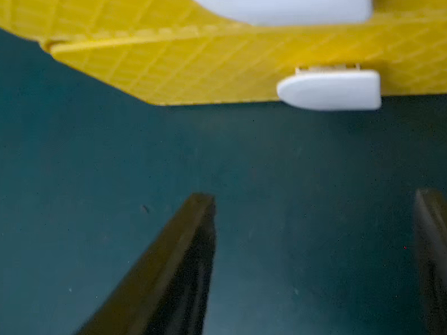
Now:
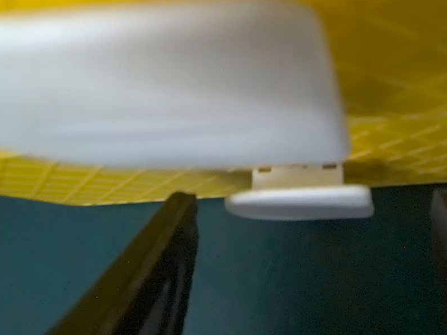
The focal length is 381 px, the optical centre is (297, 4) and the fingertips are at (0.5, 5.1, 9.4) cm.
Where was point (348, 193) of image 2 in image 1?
[364, 78]
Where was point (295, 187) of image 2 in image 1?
[328, 71]
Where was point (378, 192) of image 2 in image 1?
[384, 97]
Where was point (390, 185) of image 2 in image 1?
[393, 94]
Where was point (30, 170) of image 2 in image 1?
[145, 58]
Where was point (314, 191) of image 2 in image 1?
[341, 75]
